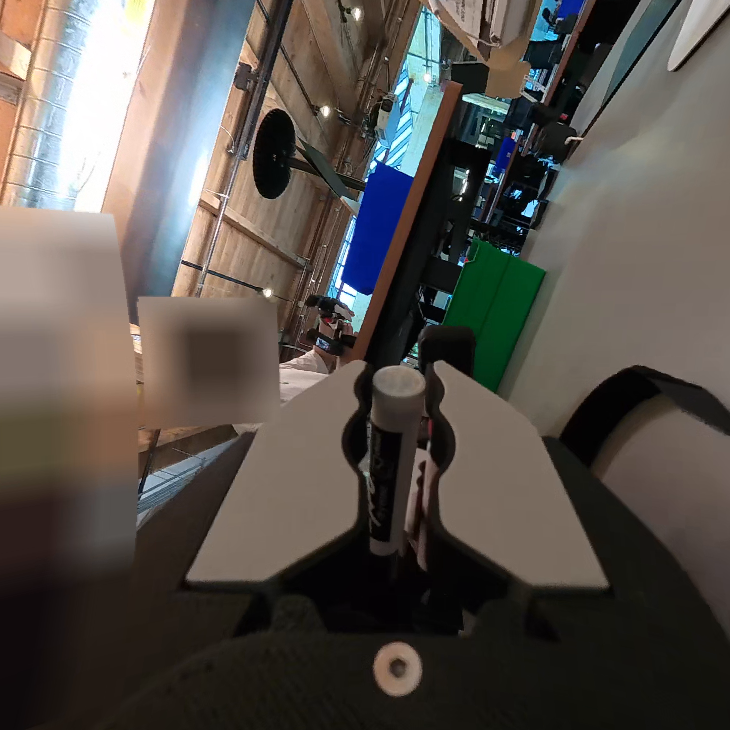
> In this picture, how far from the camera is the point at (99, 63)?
201.2 centimetres
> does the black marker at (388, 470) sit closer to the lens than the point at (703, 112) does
Yes
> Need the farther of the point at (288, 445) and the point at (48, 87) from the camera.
The point at (48, 87)
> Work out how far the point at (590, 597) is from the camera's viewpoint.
5.8 centimetres
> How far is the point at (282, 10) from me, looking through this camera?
373.9 centimetres
